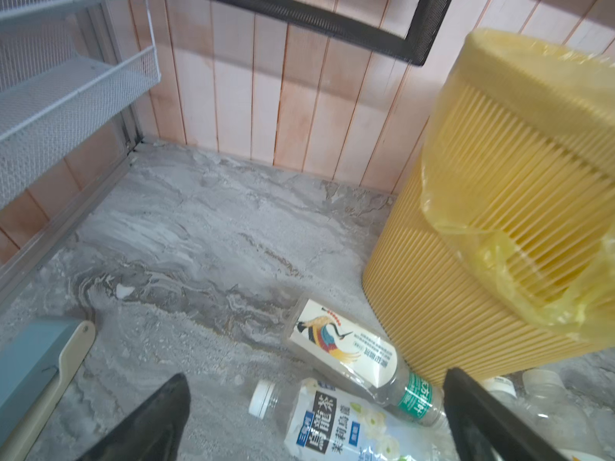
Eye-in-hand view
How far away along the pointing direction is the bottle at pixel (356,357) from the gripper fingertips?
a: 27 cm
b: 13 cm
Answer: b: 13 cm
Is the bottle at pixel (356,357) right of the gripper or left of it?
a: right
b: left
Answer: a: right
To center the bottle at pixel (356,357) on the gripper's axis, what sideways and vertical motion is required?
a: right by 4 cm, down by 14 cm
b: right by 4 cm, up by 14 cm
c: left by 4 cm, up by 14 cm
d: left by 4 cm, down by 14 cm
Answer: a: right by 4 cm, down by 14 cm
